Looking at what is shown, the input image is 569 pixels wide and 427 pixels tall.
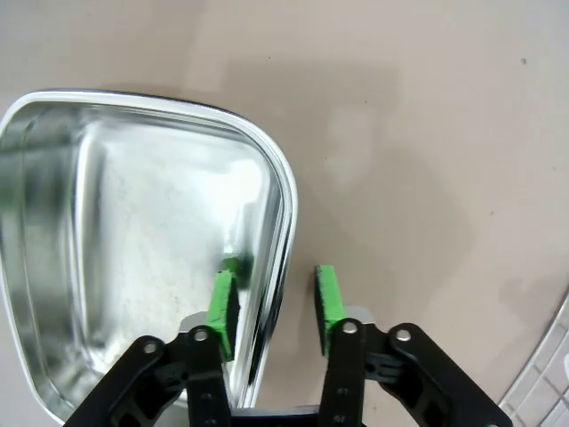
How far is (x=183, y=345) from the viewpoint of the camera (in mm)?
100

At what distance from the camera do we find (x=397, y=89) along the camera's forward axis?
0.442 ft

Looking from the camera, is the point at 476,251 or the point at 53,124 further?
the point at 476,251

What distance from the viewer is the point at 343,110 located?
0.456 ft

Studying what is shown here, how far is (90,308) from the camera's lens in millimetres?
172

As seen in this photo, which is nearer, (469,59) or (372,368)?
(372,368)

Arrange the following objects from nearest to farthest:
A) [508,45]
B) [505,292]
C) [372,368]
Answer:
[372,368], [508,45], [505,292]

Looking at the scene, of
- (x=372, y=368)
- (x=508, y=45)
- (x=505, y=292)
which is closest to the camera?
(x=372, y=368)

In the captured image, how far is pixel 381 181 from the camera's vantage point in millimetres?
146

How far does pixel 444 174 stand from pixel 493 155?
31 millimetres

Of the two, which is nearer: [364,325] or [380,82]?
[364,325]

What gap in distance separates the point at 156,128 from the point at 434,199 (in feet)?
0.459

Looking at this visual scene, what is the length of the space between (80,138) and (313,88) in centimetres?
12.3

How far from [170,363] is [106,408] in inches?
1.09

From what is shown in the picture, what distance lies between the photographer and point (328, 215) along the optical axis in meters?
0.152

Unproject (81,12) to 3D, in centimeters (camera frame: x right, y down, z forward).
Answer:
(-11.3, -11.5, 12.7)

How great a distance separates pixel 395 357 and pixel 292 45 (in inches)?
5.20

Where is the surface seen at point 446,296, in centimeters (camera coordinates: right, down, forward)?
(9.0, 4.3, 16.1)

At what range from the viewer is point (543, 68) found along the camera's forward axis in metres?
0.124

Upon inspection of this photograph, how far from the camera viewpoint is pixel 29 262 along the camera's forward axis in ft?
0.440

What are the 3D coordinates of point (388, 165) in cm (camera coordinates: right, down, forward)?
(4.8, -2.5, 14.4)

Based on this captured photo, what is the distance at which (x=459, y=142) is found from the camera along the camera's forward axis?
0.139m

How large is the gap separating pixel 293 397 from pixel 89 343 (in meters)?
0.138
